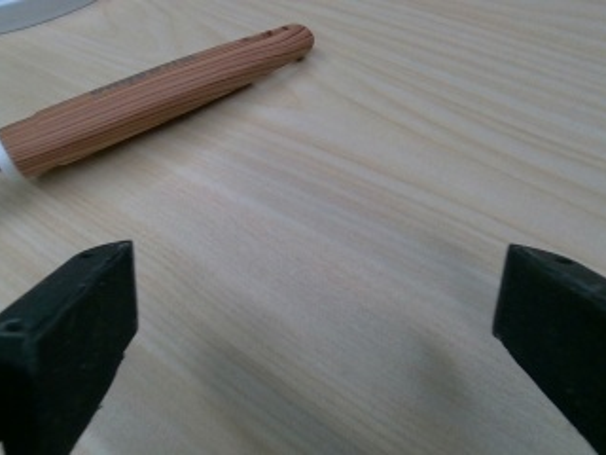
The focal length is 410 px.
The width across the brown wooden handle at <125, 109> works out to 1.8 centimeters.
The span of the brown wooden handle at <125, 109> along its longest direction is 11.9 centimeters.
